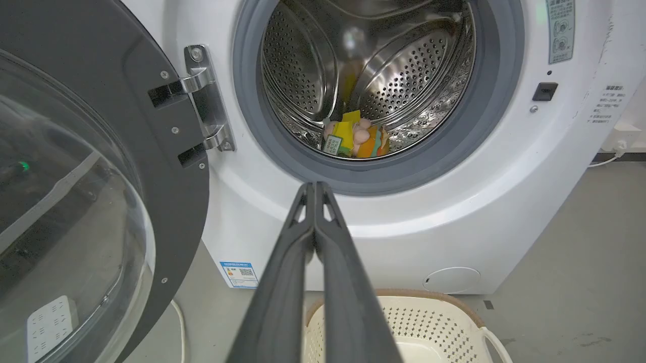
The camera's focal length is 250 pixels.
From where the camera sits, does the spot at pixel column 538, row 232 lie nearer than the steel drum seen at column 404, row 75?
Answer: Yes
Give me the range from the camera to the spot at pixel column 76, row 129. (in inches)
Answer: The spot at pixel column 76, row 129 sits about 8.1 in away.
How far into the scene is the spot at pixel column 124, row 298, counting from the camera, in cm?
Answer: Its depth is about 22.7 cm.
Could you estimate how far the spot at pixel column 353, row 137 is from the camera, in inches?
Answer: Roughly 22.3 in from the viewpoint.
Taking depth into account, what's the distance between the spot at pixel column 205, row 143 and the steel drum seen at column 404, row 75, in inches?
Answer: Estimated: 18.4 in.
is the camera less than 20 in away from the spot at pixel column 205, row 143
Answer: Yes
